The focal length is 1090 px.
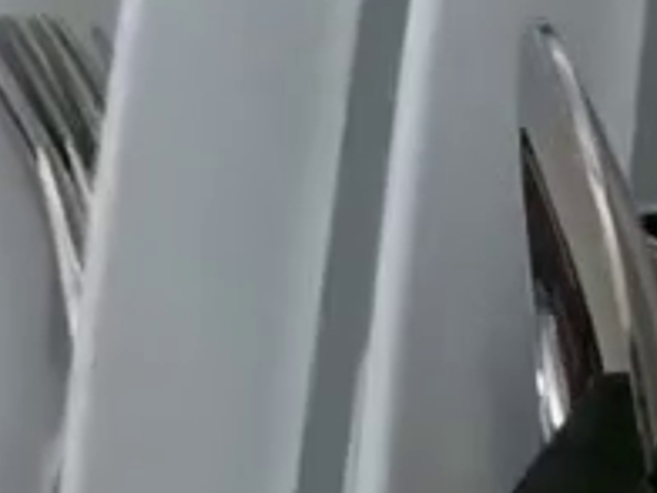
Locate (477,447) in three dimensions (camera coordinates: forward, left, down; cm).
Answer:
(14.1, -2.0, 2.6)

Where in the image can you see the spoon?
[561,223]

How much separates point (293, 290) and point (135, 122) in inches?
1.53

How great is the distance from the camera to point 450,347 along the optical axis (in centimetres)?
13.9

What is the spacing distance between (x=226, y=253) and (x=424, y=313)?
5.7 centimetres

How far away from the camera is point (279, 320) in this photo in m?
0.192

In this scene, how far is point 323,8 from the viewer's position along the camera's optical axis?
19.2 cm

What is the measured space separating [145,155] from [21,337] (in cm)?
7.0

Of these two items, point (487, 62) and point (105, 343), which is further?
point (105, 343)

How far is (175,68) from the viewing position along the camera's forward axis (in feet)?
0.590

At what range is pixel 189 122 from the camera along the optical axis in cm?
18.2

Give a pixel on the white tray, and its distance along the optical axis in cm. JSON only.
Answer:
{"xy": [253, 18], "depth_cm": 18.6}

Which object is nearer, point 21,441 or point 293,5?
point 293,5

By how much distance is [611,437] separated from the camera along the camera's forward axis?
85 mm

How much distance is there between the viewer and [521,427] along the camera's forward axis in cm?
14.5

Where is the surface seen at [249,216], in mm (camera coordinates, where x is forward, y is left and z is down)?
(188, 12, -5)

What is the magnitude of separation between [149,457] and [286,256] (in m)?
0.040

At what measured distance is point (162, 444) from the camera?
180mm
